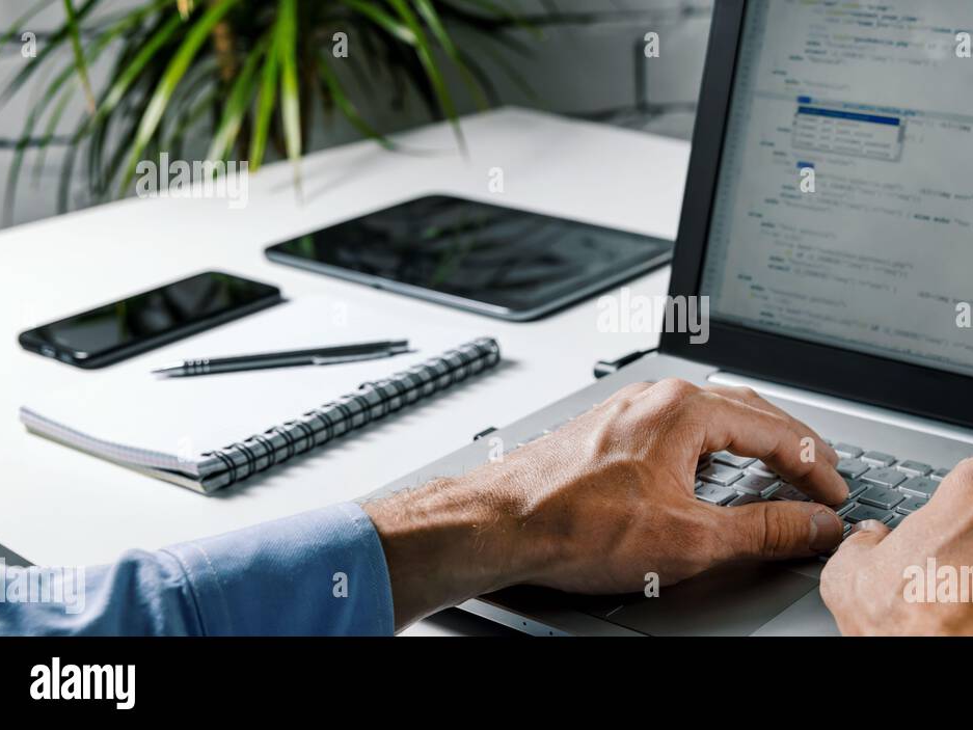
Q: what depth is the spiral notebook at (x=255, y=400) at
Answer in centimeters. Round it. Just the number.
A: 84
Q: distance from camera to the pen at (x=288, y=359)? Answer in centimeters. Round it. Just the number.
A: 88
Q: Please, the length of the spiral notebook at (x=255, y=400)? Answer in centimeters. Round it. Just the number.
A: 22
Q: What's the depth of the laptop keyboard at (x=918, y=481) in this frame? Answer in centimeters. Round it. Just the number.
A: 75
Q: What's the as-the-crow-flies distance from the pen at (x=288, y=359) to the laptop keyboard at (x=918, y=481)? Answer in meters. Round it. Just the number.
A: 0.32
